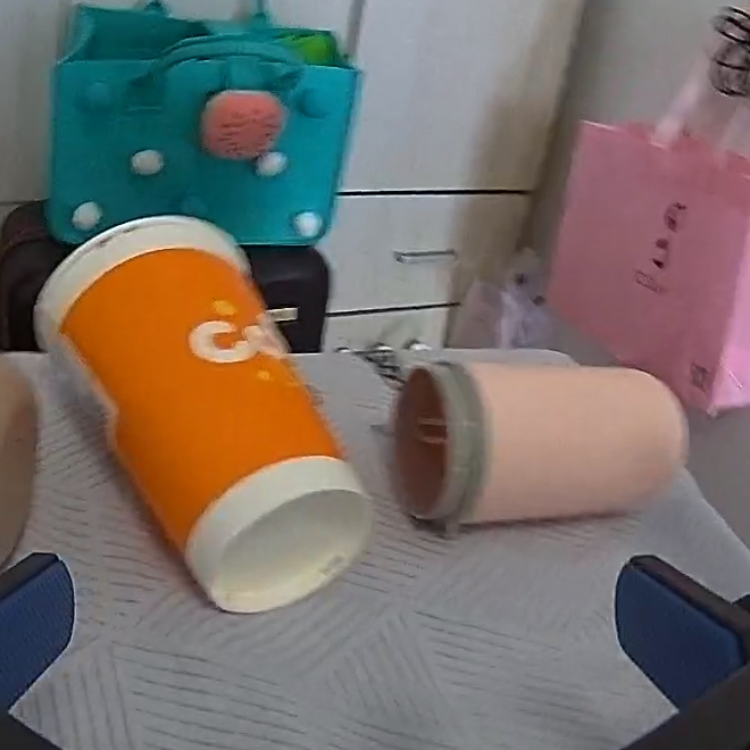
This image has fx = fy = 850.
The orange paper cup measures 2.6 inches across.
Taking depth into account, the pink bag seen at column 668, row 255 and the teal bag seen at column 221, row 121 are 20.0 inches apart.
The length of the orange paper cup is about 5.8 inches.
